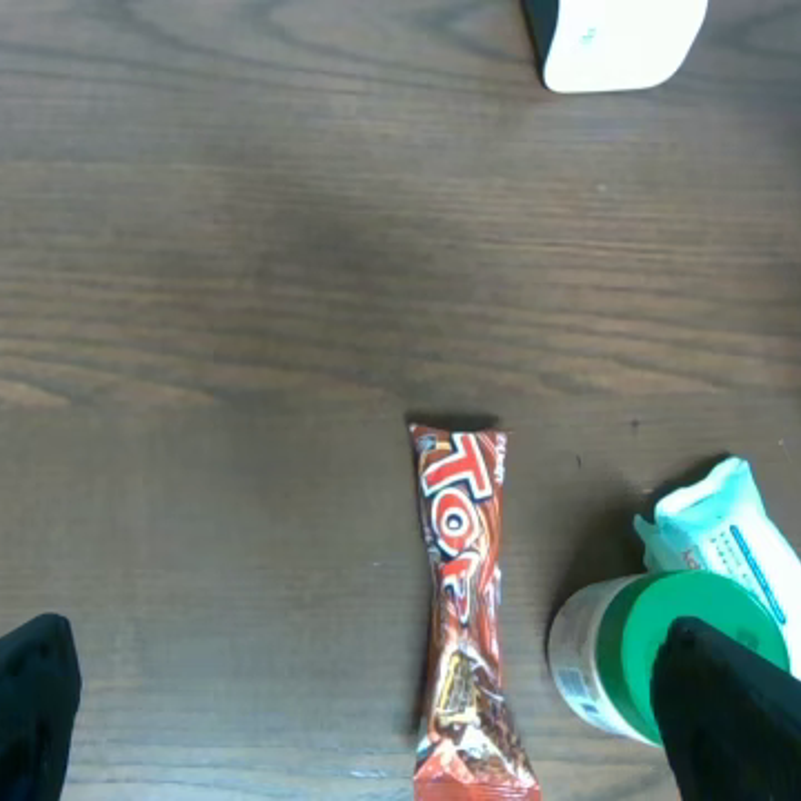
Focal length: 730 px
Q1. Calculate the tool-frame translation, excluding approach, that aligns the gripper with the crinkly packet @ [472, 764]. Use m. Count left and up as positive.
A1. -0.045, -0.188

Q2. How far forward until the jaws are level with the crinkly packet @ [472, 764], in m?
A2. 0.126

